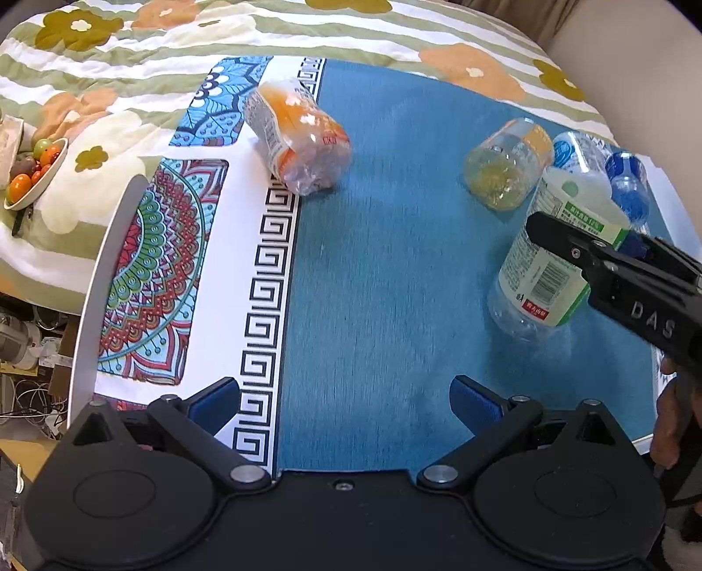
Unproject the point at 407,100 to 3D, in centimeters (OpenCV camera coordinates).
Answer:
(6.9, -22.4, 30.3)

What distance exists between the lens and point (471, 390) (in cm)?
11.9

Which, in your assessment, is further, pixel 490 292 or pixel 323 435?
pixel 490 292

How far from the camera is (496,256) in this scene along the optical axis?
0.252 meters

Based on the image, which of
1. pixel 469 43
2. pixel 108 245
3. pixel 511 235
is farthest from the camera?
pixel 469 43

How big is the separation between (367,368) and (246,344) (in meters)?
0.081

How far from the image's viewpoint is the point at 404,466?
195 millimetres

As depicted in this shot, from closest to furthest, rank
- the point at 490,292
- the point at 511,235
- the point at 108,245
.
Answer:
the point at 108,245, the point at 490,292, the point at 511,235

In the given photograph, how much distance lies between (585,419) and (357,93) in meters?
0.346

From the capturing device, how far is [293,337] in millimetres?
214

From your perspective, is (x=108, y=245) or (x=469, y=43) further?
(x=469, y=43)

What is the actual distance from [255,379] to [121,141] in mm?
576

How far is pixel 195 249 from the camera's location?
8.80 inches

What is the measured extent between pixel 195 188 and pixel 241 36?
2.253ft

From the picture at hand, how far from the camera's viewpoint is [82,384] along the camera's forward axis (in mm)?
157

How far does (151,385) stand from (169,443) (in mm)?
138

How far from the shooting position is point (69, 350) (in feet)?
1.905

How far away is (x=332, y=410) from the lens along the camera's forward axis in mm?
203

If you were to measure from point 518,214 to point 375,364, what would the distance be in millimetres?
196

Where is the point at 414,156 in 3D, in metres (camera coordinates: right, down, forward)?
(0.064, -0.136, 0.273)

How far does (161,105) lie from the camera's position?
0.506 m

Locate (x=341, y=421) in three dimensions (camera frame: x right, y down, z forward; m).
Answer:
(-0.002, 0.074, 0.201)

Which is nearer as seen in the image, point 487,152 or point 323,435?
point 323,435
